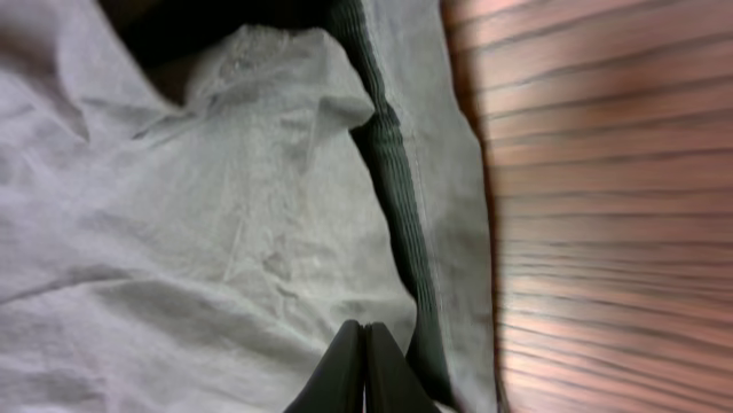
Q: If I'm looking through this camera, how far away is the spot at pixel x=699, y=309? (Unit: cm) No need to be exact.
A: 11 cm.
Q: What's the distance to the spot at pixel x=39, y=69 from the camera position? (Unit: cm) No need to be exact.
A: 20 cm from the camera.
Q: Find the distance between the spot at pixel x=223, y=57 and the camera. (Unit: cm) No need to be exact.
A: Depth: 14 cm.
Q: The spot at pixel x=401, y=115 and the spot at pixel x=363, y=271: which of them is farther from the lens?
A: The spot at pixel x=363, y=271.
